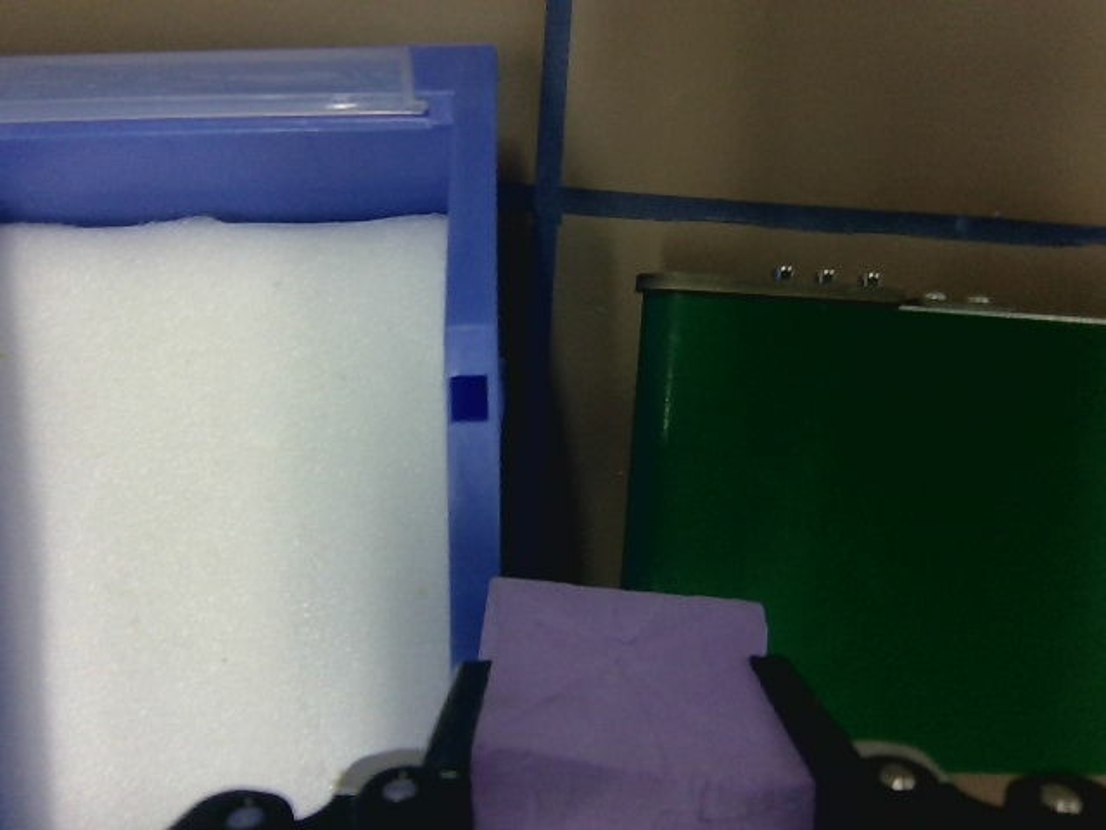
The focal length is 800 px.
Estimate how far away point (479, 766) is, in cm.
12.5
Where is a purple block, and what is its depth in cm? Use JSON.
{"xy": [628, 716], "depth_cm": 13.4}
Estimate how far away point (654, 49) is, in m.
0.31
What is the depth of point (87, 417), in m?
0.28
